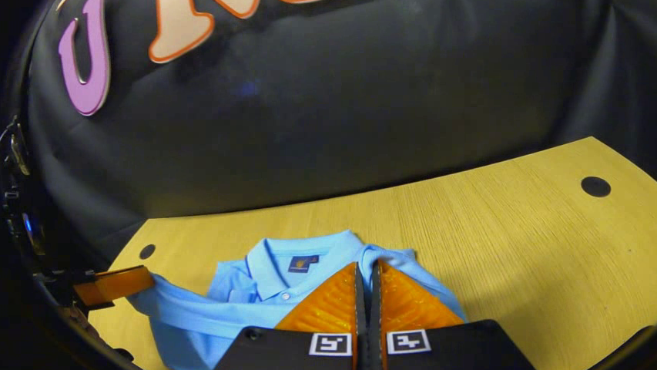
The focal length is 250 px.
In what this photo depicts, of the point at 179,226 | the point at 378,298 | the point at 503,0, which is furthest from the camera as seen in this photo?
the point at 179,226

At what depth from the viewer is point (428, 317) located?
82 millimetres

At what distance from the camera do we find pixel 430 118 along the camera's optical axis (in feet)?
1.032

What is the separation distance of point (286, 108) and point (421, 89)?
0.187 m

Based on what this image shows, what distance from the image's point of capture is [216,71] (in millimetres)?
283

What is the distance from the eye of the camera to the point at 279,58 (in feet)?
0.897

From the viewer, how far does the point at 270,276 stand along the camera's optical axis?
0.979 feet

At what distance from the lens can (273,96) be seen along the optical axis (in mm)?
307

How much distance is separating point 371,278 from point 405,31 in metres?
0.306

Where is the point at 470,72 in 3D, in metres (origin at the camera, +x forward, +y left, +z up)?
(0.263, -0.193, 0.174)

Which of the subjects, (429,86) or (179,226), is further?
(179,226)

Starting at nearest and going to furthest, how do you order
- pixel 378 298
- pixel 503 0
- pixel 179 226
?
pixel 378 298 → pixel 503 0 → pixel 179 226

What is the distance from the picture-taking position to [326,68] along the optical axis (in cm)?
28.0

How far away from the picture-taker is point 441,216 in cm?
30.8

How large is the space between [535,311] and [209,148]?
19.45 inches

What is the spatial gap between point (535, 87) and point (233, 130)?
491 mm

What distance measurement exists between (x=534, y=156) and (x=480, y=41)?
255 mm

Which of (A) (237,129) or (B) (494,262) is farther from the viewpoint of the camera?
(A) (237,129)

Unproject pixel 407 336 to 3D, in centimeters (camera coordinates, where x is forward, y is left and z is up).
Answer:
(6.6, -2.3, -6.0)

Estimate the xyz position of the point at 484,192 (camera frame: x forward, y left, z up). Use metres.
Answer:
(0.311, -0.228, -0.019)

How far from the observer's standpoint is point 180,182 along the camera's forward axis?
415mm

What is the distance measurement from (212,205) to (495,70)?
560 millimetres
